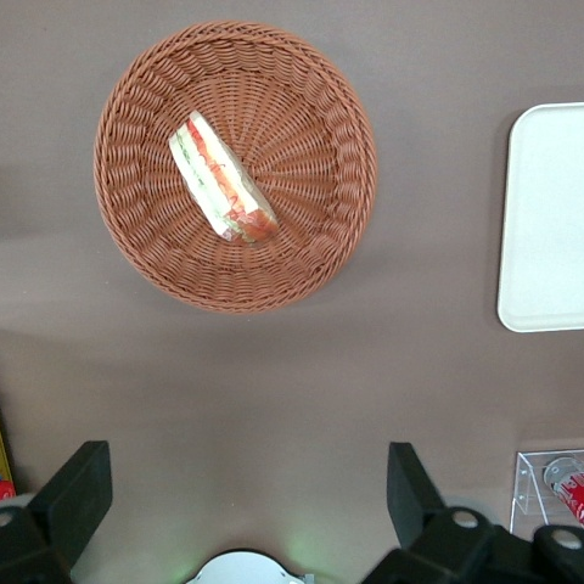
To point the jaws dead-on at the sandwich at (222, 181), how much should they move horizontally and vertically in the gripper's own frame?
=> The alignment correction needed for the sandwich at (222, 181) in the tool frame is 0.048 metres left and 0.113 metres up.
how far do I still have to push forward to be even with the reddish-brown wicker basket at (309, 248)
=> Along the tool axis, the reddish-brown wicker basket at (309, 248) sits beyond the tool tip by 0.391 metres.
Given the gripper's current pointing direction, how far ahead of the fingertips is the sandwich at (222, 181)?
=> The approach-axis offset between the TCP and the sandwich at (222, 181) is 0.304 metres.
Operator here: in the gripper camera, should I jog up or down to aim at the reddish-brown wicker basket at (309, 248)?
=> In my own camera frame, to point at the reddish-brown wicker basket at (309, 248) I have to go up.
